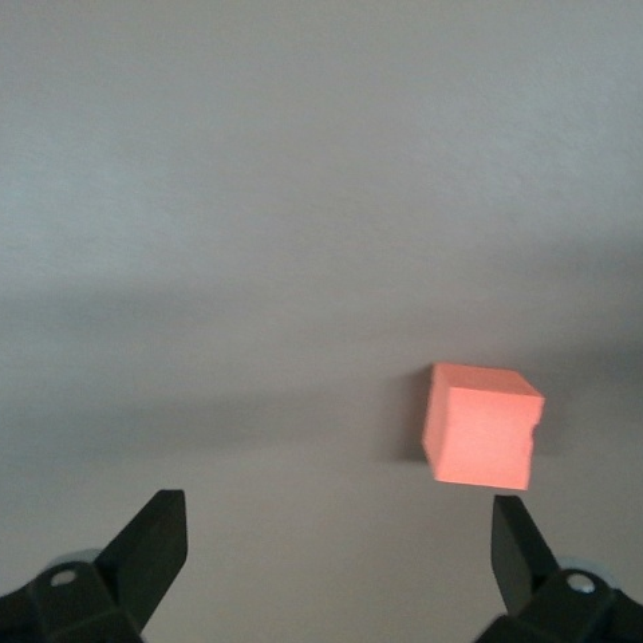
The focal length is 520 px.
how far sideways is the orange block from the tool tip
Answer in cm. Use signs: + is left.
Answer: -7.7
How far ahead, along the approach direction, is the orange block from the gripper fingers (cm)?
Answer: 15.2
